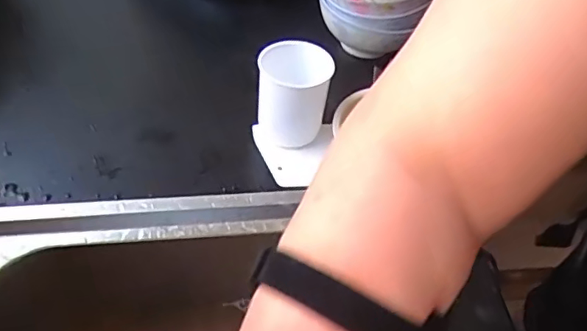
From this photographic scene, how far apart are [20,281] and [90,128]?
0.16 meters

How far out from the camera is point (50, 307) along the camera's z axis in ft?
1.52

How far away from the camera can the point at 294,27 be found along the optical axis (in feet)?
2.23

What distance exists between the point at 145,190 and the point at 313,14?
32.1 centimetres

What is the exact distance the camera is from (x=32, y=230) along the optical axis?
1.476ft

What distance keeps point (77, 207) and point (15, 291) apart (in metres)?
0.08

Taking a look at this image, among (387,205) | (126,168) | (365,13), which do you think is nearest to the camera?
(387,205)

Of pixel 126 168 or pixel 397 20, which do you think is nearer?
pixel 126 168

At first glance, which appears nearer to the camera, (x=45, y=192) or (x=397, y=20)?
(x=45, y=192)

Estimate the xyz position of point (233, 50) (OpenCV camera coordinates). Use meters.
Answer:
(-0.080, -0.154, 0.732)

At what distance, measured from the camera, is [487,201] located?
23.9 centimetres

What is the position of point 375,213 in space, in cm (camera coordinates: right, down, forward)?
(3.5, 2.0, 23.4)

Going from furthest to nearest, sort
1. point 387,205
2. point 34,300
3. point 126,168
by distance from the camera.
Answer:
point 126,168
point 34,300
point 387,205

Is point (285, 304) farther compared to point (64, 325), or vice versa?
point (64, 325)

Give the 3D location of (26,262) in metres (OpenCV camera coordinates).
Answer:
(-0.221, 0.080, 0.442)

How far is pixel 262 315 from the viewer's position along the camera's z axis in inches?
10.19

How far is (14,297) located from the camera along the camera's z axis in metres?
0.44

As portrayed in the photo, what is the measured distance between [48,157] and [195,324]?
0.22m

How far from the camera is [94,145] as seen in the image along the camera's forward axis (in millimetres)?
521

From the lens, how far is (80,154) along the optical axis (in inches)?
20.19

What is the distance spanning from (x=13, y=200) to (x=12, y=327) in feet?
0.35

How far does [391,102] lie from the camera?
0.800ft

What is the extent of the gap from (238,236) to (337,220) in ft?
0.84
